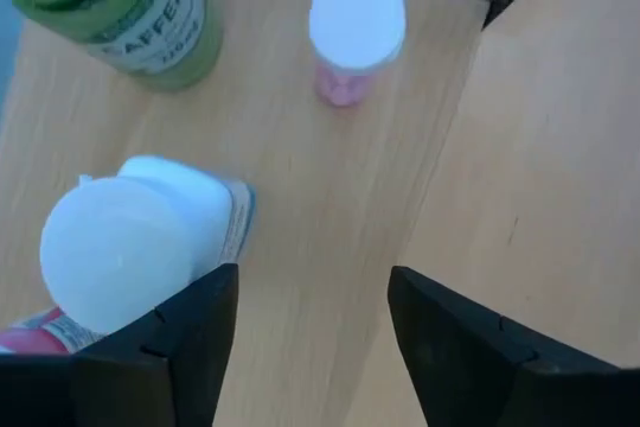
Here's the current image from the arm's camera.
(1) Would you need to slide right to line up with the white cap near (115, 239)?
A) Yes
B) No
Solution: B
(2) What vertical correction in the tool frame aligns the tool tip with the white cap near (115, 239)?
Solution: 1.8 cm up
